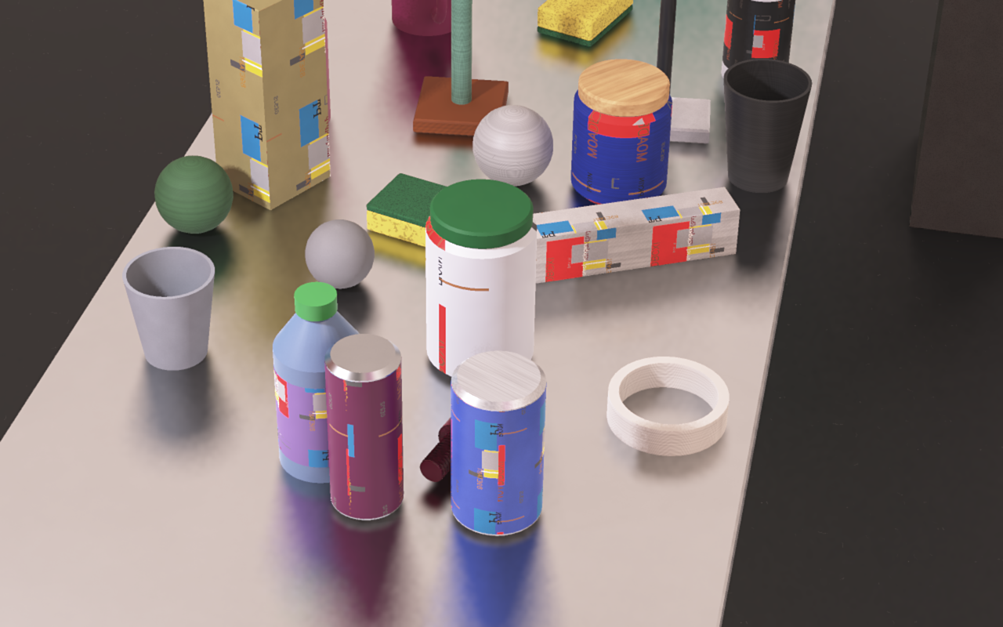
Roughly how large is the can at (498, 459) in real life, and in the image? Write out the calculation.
True size ~ 13.3 cm
Edges: (498, 351), (498, 535)
Size in pixels = 535 - 351 = 184 px
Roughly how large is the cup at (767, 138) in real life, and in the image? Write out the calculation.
True size ~ 11.8 cm
Edges: (767, 59), (767, 192)
Size in pixels = 192 - 59 = 133 px
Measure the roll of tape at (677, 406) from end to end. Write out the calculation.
True size ~ 9.1 cm
Edges: (607, 402), (727, 410)
Size in pixels = sqrt((727 - 607)**2 + (410 - 402)**2) = 120 px
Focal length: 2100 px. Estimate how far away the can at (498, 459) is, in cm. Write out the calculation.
Depth = focal length * true size / size in pixels = 2100 * 13.3 / 184 = 151.8 cm
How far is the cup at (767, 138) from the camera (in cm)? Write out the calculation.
Depth = focal length * true size / size in pixels = 2100 * 11.8 / 133 = 186.3 cm
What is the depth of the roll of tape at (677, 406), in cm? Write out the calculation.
Depth = focal length * true size / size in pixels = 2100 * 9.1 / 120 = 159.2 cm
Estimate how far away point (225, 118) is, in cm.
182.0
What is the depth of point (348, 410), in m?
1.448
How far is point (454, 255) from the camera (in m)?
1.571
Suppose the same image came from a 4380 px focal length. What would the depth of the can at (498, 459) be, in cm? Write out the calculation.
Depth = focal length * true size / size in pixels = 4380 * 13.3 / 184 = 316.6 cm
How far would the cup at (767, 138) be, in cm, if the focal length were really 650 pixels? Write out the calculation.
Depth = focal length * true size / size in pixels = 650 * 11.8 / 133 = 57.7 cm
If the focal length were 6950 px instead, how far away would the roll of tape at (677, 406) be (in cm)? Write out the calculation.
Depth = focal length * true size / size in pixels = 6950 * 9.1 / 120 = 527.0 cm
